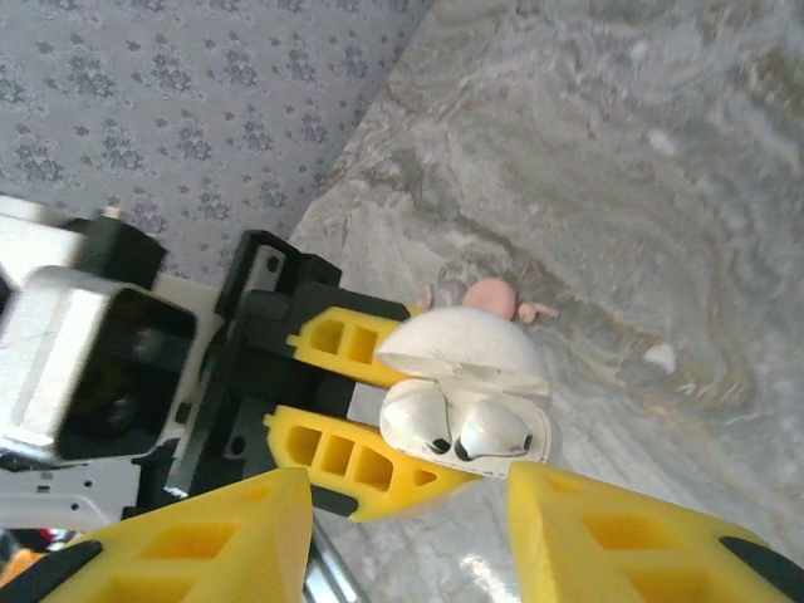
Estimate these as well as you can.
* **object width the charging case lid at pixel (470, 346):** 0.8 in
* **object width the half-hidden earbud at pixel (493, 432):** 0.6 in
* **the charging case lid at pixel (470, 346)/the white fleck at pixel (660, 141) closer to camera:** the charging case lid
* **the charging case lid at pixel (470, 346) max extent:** 1.5 in
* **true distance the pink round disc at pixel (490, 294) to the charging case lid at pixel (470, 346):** 12.4 in
